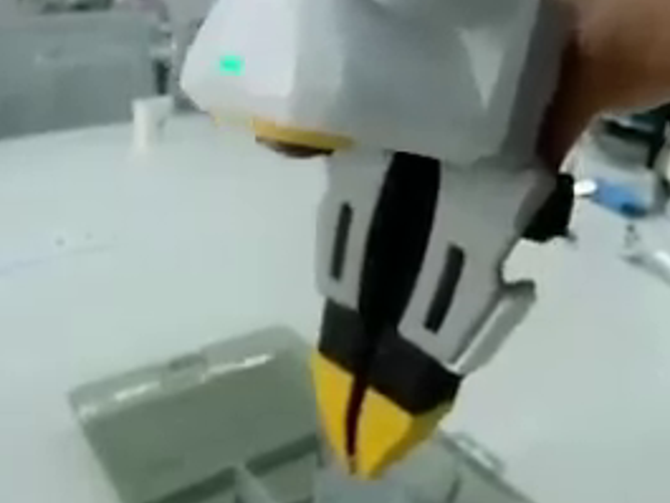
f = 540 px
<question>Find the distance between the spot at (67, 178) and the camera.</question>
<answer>About 73.2 cm from the camera.</answer>
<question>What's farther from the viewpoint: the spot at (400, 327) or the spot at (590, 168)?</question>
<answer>Looks like the spot at (590, 168).</answer>
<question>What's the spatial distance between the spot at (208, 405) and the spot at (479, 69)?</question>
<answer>approx 27.3 cm</answer>
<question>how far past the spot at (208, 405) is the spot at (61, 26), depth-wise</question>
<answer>Looks like 74.7 cm.</answer>
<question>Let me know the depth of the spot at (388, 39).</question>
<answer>Close to 9.3 cm.</answer>
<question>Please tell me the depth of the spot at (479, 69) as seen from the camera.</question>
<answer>The depth is 10.0 cm.</answer>
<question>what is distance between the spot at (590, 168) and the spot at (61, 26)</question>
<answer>Straight line: 135.6 cm.</answer>
